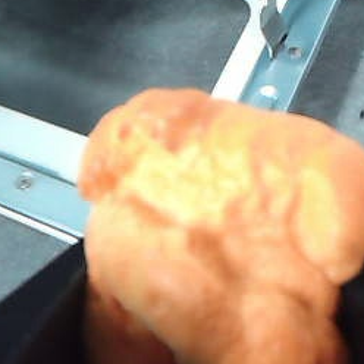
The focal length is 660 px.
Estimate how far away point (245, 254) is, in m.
0.095
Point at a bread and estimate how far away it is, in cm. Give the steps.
Position in the image: (232, 241)
Edges: (87, 266), (353, 277)
Size in pixels = √((353 - 87)² + (277 - 266)²) = 266 px
Physical size ≈ 4.1 cm
Depth = focal length · physical size / size in pixels = 660 · 4.1 / 266 = 10.2 cm
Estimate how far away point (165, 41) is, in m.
0.345
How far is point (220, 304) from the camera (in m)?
0.092
